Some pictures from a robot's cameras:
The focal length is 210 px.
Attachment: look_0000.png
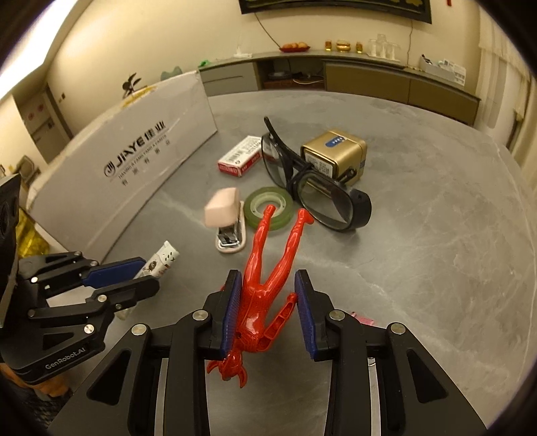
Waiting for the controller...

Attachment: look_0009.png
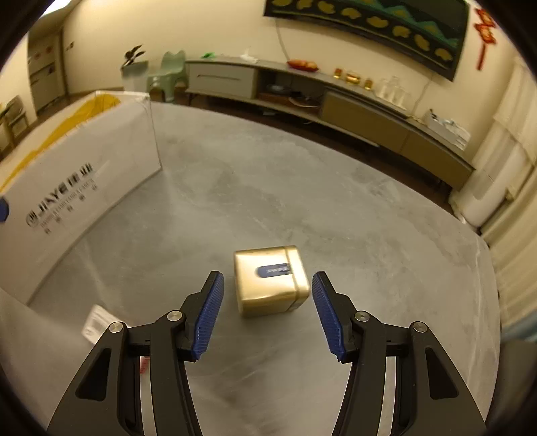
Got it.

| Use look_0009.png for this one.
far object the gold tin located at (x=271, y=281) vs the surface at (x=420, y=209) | The surface at (x=420, y=209) |
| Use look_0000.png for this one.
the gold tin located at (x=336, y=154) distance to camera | 6.6 inches |
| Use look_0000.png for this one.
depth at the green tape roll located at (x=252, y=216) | 7.6 inches |
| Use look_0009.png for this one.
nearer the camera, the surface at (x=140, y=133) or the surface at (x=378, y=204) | The surface at (x=140, y=133) |
